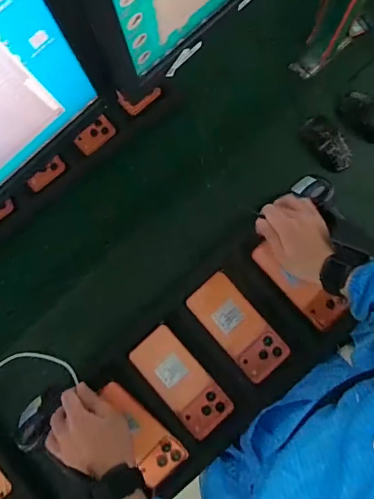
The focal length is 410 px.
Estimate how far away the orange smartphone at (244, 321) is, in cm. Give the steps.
Opposite edges: (200, 287), (273, 371)
Physical size parallel to the image plane ≈ 17.2 cm
Size in pixels = √((273 - 200)² + (371 - 287)²) = 111 px
Distance from the camera = focal length · physical size / size in pixels = 410 · 17.2 / 111 = 63.5 cm
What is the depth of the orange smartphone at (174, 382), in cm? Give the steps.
Opposite edges: (145, 338), (218, 425)
Physical size parallel to the image plane ≈ 17.2 cm
Size in pixels = √((218 - 145)² + (425 - 338)²) = 114 px
Distance from the camera = focal length · physical size / size in pixels = 410 · 17.2 / 114 = 61.9 cm
